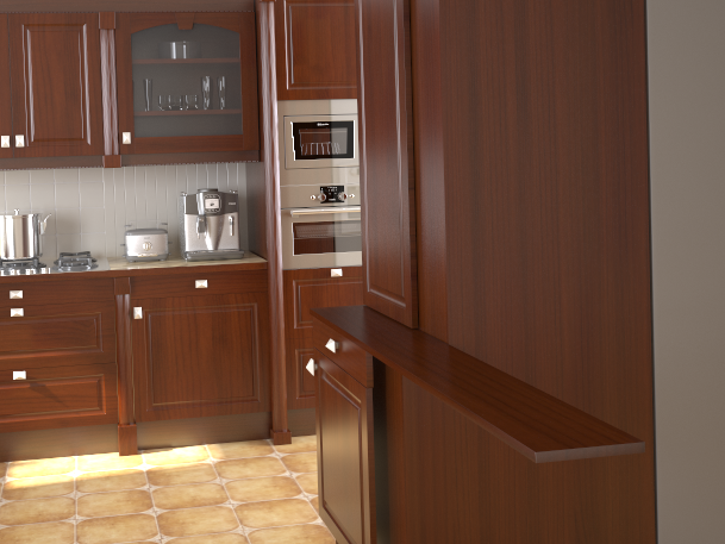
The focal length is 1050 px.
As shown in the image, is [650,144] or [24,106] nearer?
[650,144]

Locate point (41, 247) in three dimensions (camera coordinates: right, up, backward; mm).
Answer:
(-1456, 111, -4692)

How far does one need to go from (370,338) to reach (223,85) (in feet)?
7.34

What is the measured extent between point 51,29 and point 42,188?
33.4 inches

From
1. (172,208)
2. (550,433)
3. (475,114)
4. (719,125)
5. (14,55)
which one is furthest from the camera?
(172,208)

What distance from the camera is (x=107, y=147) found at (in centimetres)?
457

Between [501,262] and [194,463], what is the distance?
86.5 inches

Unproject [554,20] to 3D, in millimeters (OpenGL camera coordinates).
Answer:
(494, 648, -2708)

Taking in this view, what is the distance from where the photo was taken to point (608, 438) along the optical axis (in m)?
1.84

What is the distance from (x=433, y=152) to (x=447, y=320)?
433mm

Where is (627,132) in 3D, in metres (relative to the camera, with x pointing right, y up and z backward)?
(0.70, 0.37, -2.80)

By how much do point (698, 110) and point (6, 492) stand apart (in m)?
2.92

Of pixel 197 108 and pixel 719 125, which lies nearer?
pixel 719 125

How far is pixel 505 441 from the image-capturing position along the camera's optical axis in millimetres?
1886

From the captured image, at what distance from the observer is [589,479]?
2.87m

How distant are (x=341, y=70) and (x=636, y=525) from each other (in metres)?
2.53

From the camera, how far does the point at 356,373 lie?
2889 mm

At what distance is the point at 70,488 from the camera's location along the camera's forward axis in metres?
4.16

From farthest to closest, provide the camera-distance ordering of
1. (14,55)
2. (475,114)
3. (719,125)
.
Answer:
(14,55)
(719,125)
(475,114)

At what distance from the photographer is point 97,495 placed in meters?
4.07

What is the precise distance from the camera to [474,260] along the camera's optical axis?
272cm

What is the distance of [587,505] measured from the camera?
2.87m

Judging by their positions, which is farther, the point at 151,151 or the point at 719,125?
the point at 151,151
